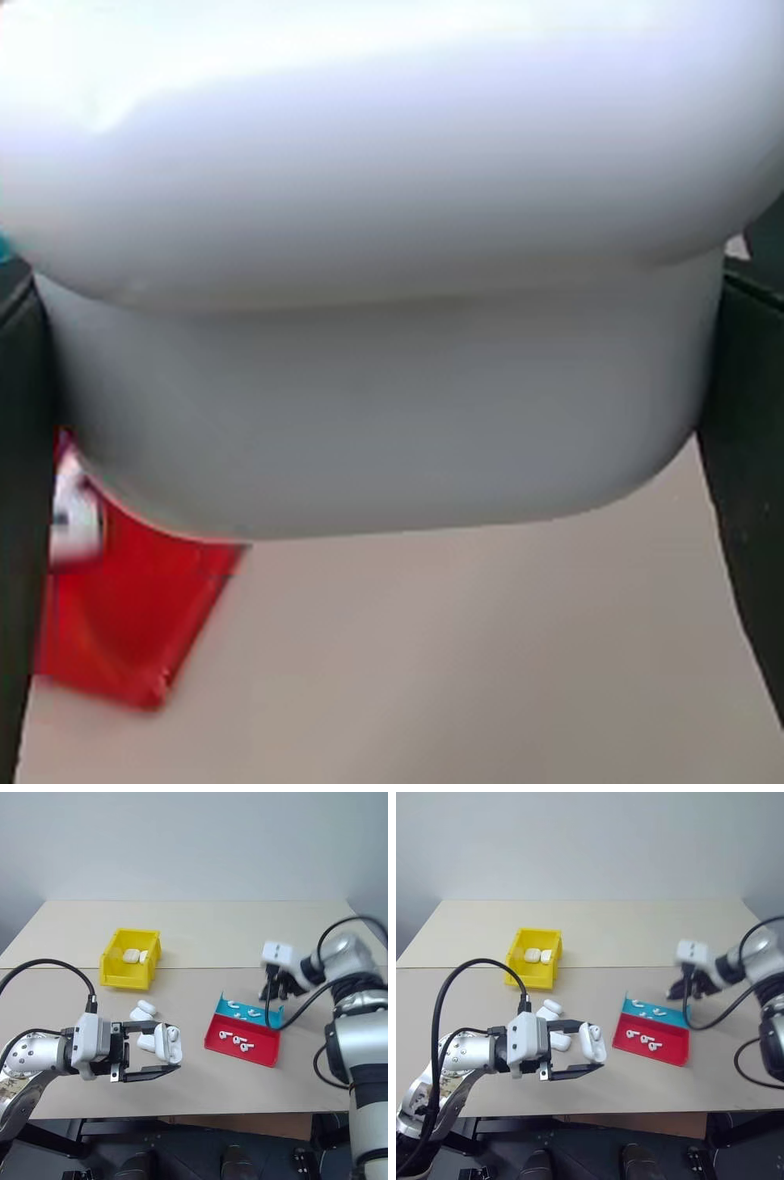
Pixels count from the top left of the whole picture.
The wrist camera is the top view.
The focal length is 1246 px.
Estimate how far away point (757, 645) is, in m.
0.086
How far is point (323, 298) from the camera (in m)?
0.078
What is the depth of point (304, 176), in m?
0.072
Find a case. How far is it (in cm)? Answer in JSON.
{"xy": [397, 211], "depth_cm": 7.3}
